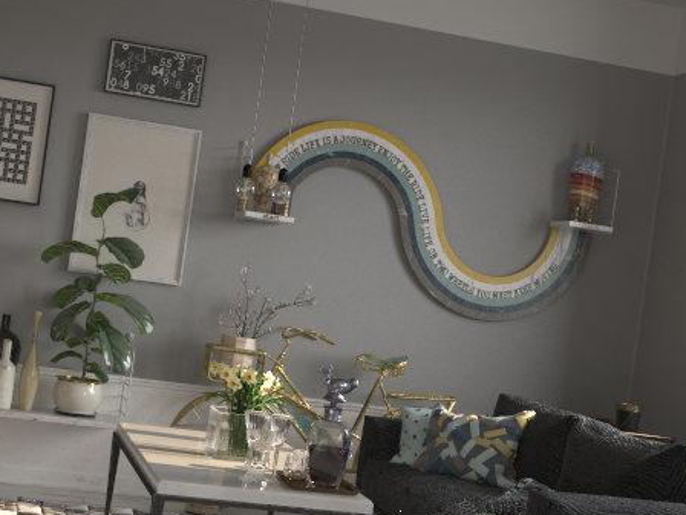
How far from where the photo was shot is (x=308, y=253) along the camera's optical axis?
7131 mm

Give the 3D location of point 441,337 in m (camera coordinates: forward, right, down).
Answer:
(7.32, 0.53, 0.44)

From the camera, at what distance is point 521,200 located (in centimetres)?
743

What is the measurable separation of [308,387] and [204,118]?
150cm

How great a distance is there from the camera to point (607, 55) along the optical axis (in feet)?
24.8

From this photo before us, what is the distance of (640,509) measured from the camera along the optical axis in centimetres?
468

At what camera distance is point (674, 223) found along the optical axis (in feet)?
24.3

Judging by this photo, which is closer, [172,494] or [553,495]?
[172,494]

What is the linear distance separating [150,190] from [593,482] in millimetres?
2808

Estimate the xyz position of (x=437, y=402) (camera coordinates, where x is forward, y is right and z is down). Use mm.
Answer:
(7320, 509, 783)

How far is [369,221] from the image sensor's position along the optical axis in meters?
7.22

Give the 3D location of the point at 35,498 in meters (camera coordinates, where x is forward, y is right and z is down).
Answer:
(6.39, -1.46, 1.15)

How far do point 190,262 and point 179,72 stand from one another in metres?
0.97

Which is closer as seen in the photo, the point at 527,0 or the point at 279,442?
the point at 279,442

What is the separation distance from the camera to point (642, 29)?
7598 mm

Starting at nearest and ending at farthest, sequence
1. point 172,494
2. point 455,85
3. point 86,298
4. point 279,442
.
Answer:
1. point 172,494
2. point 279,442
3. point 86,298
4. point 455,85

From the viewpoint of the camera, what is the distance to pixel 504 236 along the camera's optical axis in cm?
741

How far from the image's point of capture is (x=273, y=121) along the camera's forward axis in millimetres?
7077

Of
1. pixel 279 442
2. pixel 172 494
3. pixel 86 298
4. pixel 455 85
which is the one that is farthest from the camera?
pixel 455 85

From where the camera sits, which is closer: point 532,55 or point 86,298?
point 86,298

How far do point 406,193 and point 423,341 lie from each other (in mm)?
796

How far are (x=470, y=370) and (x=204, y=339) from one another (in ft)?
4.83

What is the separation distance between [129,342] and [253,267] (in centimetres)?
75
